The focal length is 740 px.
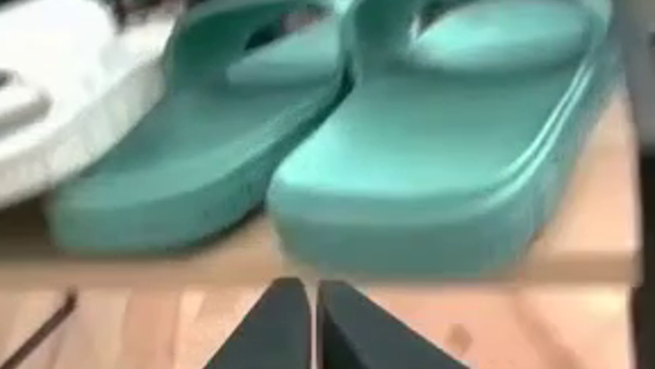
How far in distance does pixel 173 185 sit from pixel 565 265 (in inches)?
4.91

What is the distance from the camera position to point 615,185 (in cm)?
23.9

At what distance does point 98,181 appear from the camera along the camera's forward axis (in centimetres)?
25.3

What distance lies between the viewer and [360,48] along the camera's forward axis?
0.320 meters

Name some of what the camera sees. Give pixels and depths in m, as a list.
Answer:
- teal slides (421,99): 0.276 m

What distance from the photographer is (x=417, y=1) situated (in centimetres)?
33.1

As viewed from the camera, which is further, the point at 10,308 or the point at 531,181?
the point at 10,308

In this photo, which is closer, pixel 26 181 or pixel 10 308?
pixel 26 181

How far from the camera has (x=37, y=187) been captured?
0.240 metres

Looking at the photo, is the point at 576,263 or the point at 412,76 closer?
the point at 576,263

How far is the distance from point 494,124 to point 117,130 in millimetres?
142

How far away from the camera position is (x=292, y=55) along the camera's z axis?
1.210 ft

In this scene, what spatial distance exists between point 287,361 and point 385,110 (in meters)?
0.201

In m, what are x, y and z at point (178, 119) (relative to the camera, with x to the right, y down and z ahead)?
(-0.064, -0.028, 0.309)

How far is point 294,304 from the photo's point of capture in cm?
9.5

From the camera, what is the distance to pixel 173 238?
0.811 feet

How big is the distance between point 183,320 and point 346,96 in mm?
257

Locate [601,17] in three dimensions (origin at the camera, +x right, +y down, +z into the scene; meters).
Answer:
(0.107, -0.066, 0.302)
